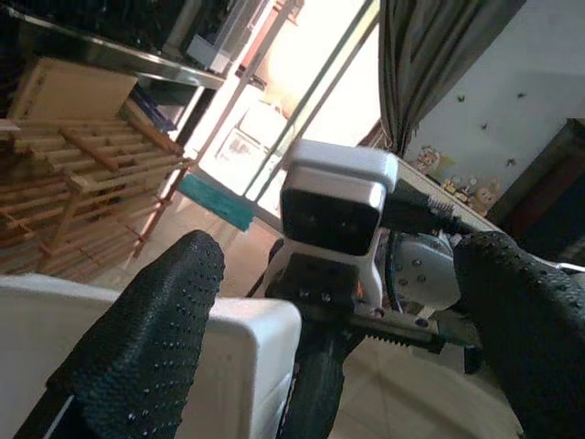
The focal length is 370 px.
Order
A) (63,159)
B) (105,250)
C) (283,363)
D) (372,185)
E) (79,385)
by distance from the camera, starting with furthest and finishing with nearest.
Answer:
(105,250)
(63,159)
(372,185)
(283,363)
(79,385)

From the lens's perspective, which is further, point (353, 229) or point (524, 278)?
point (353, 229)

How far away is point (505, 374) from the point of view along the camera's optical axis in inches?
2.97

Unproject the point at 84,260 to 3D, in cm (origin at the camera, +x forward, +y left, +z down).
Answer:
(107.7, 61.2, 11.2)

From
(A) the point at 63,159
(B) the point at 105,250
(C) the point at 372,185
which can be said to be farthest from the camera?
(B) the point at 105,250

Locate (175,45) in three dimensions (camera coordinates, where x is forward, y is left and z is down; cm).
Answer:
(116.3, 37.4, -55.9)

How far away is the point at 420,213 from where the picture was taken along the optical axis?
16.6cm

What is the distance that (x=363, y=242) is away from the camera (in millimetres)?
170

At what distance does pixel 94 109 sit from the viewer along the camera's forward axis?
1024mm

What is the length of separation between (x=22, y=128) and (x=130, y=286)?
913 millimetres

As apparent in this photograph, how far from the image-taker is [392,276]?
0.242 m

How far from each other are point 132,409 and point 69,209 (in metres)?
0.831

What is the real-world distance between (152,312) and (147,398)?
0.014 meters

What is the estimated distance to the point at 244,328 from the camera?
0.099 metres

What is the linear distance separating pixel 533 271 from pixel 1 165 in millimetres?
984

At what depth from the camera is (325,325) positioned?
0.172 metres

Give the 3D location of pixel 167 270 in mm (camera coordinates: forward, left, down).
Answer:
(77, 26, 10)

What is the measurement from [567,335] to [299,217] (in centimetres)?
11.9

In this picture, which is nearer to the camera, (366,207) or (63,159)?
(366,207)

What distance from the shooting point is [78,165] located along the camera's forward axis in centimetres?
79.3

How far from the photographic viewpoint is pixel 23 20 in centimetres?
68.8

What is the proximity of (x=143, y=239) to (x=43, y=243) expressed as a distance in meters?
0.453

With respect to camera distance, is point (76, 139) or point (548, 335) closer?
point (548, 335)
